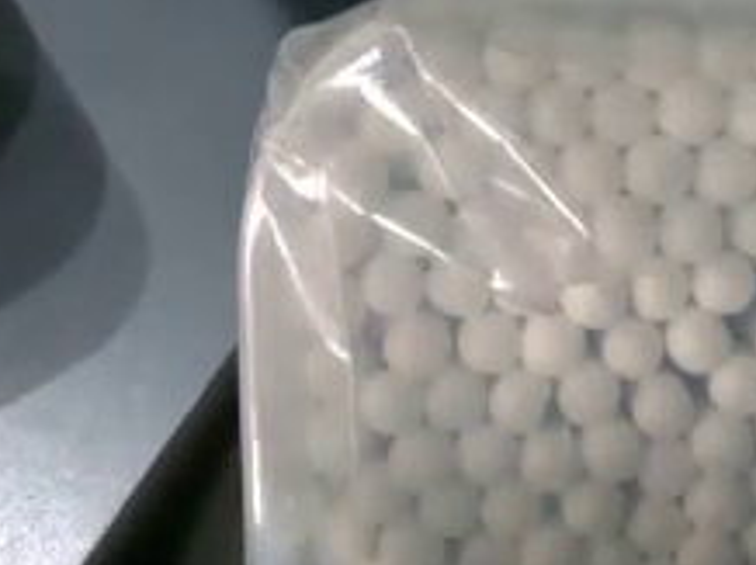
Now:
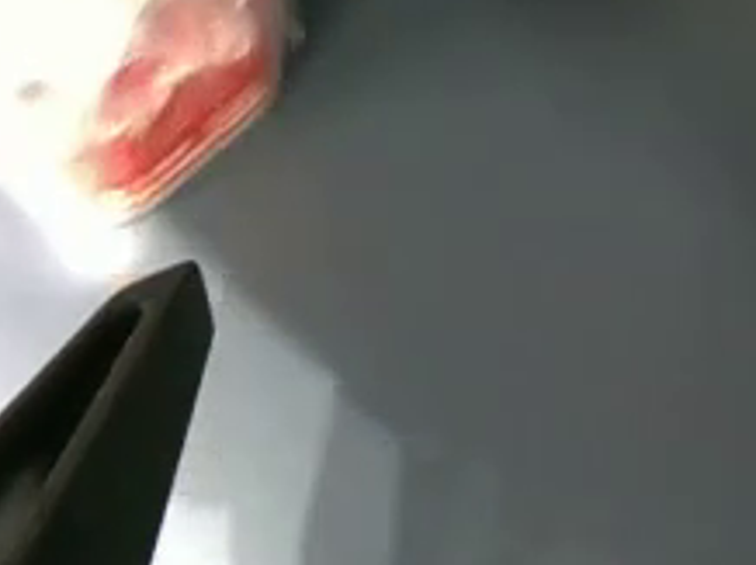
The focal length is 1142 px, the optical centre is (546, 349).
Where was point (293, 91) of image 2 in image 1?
hidden
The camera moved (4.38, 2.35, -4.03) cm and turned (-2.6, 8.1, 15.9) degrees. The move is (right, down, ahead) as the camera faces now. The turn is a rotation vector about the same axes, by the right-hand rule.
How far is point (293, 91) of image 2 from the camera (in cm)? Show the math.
In image 1: hidden, so can't triangulate
Depth by eye ≈ 22.7 cm
